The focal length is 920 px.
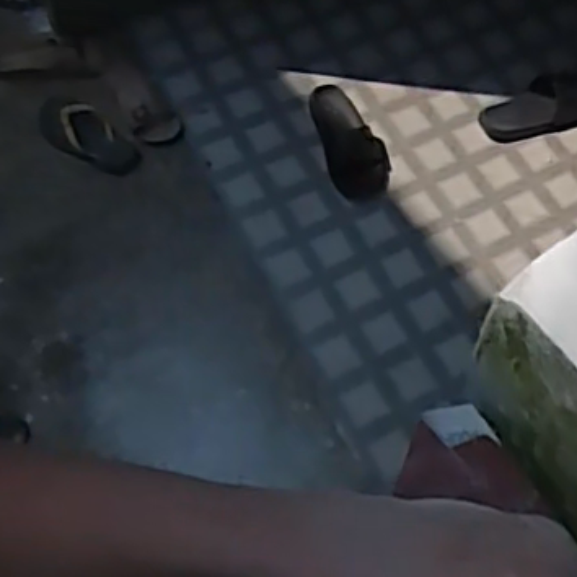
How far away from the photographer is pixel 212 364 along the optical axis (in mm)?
1739

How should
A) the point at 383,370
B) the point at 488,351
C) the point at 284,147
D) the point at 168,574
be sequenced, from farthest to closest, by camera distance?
the point at 284,147 > the point at 383,370 > the point at 168,574 > the point at 488,351

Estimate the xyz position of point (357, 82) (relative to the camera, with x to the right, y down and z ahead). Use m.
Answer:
(0.155, -0.462, 2.004)

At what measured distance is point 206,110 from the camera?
190.7 centimetres

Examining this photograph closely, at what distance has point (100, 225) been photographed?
1795 mm

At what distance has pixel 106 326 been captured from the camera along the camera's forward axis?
1745 mm

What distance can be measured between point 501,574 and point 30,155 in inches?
63.42

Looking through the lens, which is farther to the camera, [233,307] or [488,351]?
[233,307]

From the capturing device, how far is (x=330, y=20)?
2150 mm

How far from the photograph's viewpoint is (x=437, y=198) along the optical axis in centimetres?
189.7

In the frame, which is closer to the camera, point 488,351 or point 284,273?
point 488,351

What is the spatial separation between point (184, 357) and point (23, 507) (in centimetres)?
130.2

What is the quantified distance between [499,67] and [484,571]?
5.778ft

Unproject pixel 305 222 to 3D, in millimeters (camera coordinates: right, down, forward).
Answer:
(36, -135, 1839)

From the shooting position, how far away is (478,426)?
0.481 metres

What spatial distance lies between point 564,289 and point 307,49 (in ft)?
5.994

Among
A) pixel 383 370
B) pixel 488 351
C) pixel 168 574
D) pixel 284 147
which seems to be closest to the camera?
pixel 488 351

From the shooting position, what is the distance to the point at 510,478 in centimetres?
46.1

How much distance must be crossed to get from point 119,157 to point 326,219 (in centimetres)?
43.1

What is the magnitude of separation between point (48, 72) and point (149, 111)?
228 mm

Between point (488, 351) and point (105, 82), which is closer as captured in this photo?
point (488, 351)

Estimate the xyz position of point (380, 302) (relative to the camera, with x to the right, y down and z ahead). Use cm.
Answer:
(17.9, 2.3, 178.1)

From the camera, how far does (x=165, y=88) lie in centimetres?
191.3
